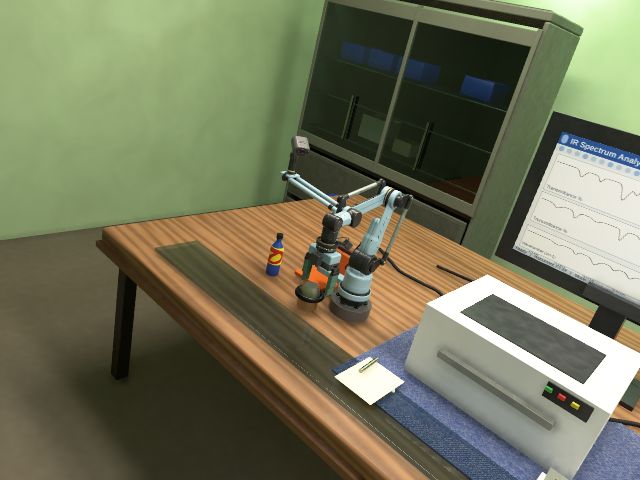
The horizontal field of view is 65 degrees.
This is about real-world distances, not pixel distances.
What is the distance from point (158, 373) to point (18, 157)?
1.674 metres

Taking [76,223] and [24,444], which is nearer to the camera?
[24,444]

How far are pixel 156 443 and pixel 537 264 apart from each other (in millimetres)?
1694

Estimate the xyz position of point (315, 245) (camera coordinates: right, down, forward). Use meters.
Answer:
(-0.014, 0.017, 1.563)

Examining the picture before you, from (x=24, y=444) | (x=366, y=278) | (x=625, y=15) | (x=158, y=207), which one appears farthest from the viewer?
(x=158, y=207)

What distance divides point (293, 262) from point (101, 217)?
2078 millimetres

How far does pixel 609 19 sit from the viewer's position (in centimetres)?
311.4

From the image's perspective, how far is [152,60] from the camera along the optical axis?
340.5 cm

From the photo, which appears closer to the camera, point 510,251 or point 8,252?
point 510,251

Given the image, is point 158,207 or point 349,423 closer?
point 349,423

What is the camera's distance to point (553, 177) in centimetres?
187.5

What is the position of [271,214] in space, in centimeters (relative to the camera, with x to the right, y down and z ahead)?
(-25.3, -13.3, 262.9)

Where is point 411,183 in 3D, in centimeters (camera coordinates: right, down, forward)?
(57.8, -35.7, 318.2)

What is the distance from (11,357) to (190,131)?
6.932ft

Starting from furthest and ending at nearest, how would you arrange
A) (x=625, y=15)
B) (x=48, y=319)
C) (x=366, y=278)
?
1. (x=625, y=15)
2. (x=48, y=319)
3. (x=366, y=278)

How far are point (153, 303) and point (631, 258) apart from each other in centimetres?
240.3

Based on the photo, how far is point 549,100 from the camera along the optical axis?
297.7 centimetres

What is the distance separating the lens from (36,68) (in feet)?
9.589

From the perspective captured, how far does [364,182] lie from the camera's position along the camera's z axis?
3433 millimetres

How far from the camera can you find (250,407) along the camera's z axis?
237.5 centimetres

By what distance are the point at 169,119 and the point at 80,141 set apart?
0.656 m

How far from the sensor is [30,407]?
2.091m

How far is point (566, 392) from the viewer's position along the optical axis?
4.284ft
